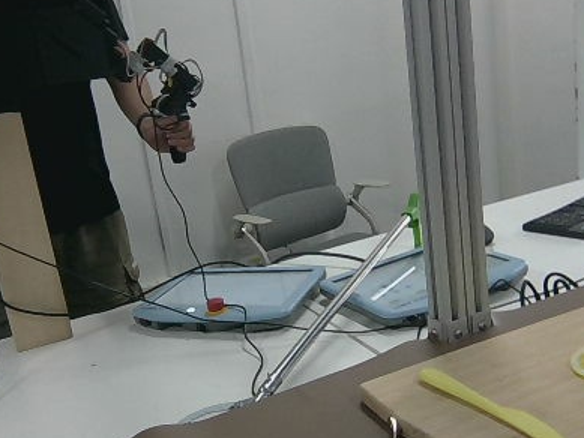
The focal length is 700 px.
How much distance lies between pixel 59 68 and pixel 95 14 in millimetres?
106

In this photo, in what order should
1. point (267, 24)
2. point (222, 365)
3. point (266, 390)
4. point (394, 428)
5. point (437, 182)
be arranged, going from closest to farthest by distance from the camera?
point (394, 428) → point (437, 182) → point (266, 390) → point (222, 365) → point (267, 24)

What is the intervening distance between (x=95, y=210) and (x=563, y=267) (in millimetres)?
986

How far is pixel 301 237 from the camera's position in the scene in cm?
259.2

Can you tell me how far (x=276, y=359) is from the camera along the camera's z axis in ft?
3.301

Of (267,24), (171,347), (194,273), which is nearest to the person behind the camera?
(171,347)

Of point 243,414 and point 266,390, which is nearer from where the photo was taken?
point 243,414

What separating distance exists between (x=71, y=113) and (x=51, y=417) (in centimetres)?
74.9

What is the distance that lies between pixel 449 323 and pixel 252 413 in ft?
0.756

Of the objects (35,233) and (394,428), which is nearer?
(394,428)

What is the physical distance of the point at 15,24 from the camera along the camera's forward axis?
3.577ft

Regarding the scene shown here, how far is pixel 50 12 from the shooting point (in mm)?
1108

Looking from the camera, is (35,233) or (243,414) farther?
(35,233)

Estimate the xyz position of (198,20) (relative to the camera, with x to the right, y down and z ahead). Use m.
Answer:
(-0.337, -0.720, 2.543)

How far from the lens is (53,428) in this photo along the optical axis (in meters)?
0.905

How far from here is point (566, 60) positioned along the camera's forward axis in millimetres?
2522

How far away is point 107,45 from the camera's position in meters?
1.155

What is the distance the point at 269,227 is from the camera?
2.482m

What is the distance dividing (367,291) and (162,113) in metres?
0.491

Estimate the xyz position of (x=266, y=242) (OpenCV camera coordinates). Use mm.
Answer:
(-91, 83, 2486)

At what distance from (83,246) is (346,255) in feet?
1.979

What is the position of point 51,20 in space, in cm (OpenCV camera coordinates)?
(-38.0, -31.4, 111.1)

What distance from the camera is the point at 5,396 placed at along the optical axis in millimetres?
1019
